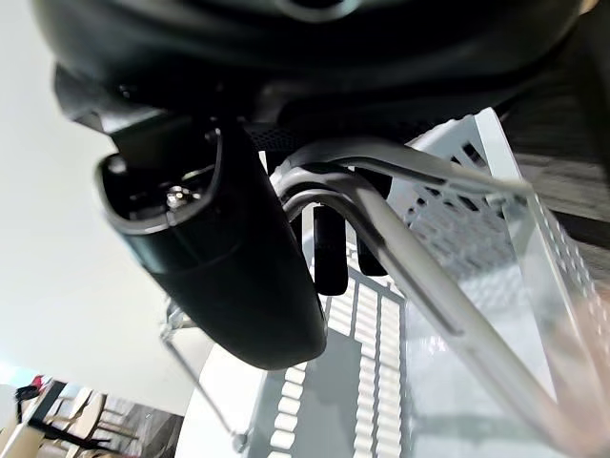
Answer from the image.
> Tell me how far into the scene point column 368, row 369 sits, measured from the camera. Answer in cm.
Approximately 35.5 centimeters.
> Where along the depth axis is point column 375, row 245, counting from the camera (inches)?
About 3.1 inches from the camera.
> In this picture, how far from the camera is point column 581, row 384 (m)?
0.130 meters.
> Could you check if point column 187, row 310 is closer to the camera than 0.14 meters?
Yes
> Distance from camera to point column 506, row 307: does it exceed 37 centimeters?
No
